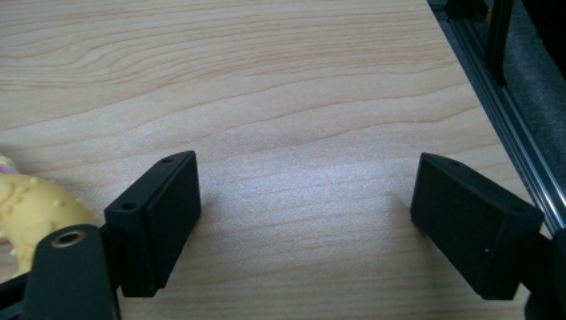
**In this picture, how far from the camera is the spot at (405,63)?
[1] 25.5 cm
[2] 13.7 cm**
2

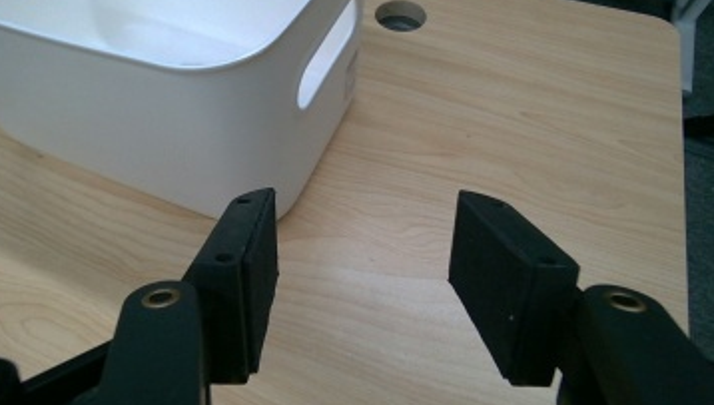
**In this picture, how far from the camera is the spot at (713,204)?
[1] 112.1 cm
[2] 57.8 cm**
1

